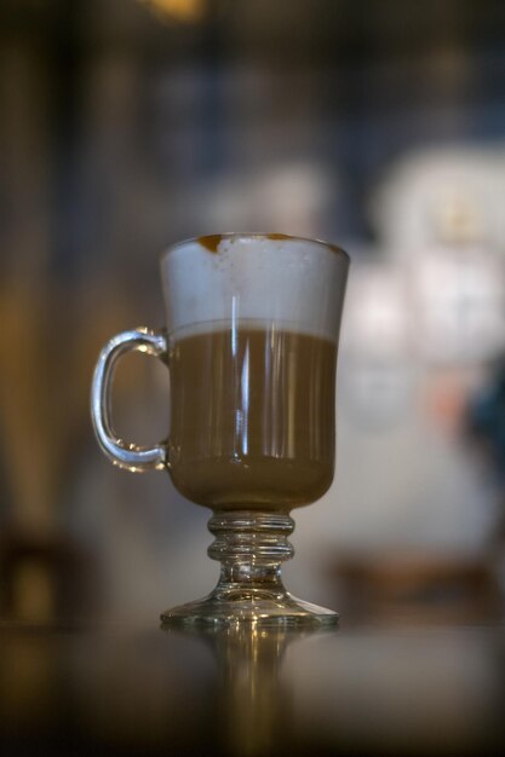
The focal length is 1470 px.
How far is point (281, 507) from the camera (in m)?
0.577
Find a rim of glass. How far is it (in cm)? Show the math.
Location: (252, 236)
Endpoints: (170, 246), (346, 253)
Span in pixels = sqrt((346 - 170)^2 + (253 - 246)^2) = 176 px
Actual span: about 7.0 cm
Depth = focal length * actual span / span in pixels = 1470 * 7.0 / 176 = 58.5 cm
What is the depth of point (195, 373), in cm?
58.3
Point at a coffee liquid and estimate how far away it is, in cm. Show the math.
Location: (252, 415)
Endpoints: (242, 321), (262, 509)
Span in pixels = sqrt((262 - 242)^2 + (509 - 321)^2) = 189 px
Actual span: about 7.4 cm
Depth = focal length * actual span / span in pixels = 1470 * 7.4 / 189 = 57.6 cm
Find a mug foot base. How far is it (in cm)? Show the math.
Location: (250, 611)
Endpoints: (164, 612), (337, 613)
Span in pixels = sqrt((337 - 164)^2 + (613 - 612)^2) = 173 px
Actual span: about 6.3 cm
Depth = focal length * actual span / span in pixels = 1470 * 6.3 / 173 = 53.5 cm
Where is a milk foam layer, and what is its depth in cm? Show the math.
Location: (256, 285)
Endpoints: (164, 283), (343, 285)
Span in pixels = sqrt((343 - 164)^2 + (285 - 283)^2) = 179 px
Actual span: about 7.0 cm
Depth = focal length * actual span / span in pixels = 1470 * 7.0 / 179 = 57.5 cm
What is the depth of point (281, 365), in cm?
57.7
